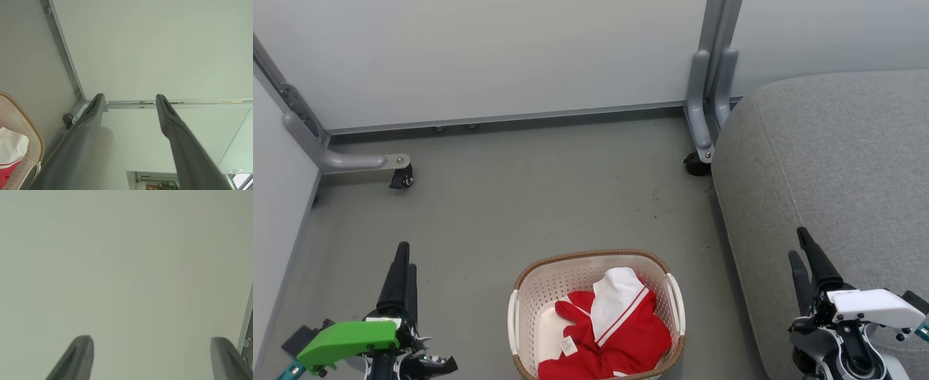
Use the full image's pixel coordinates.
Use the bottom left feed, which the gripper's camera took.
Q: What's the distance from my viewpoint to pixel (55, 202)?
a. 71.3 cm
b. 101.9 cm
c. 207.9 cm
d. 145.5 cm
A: a
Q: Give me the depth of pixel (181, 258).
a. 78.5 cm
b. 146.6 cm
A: a
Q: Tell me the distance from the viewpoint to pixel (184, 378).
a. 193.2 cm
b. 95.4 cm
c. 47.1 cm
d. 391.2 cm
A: b
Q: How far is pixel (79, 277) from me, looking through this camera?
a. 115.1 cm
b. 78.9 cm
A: b
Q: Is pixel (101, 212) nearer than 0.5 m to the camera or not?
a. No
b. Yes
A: a
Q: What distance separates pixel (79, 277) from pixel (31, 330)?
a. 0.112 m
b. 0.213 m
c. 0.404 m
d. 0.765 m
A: b
